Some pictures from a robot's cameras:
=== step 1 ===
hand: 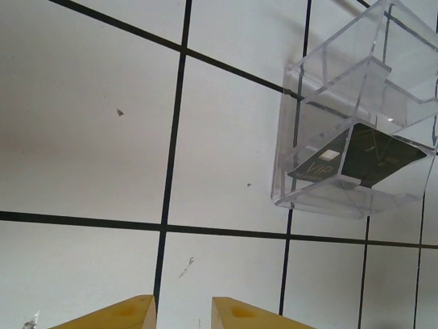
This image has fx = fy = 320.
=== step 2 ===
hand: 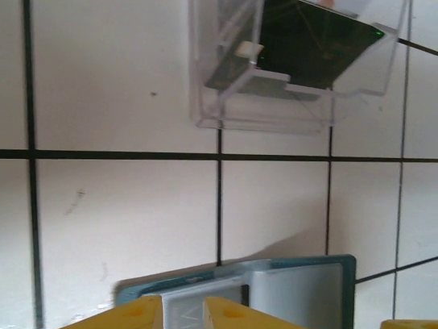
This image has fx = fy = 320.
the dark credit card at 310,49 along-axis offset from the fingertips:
11.3 cm
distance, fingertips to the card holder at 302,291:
13.3 cm
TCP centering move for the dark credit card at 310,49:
6.6 cm to the right and 6.7 cm up
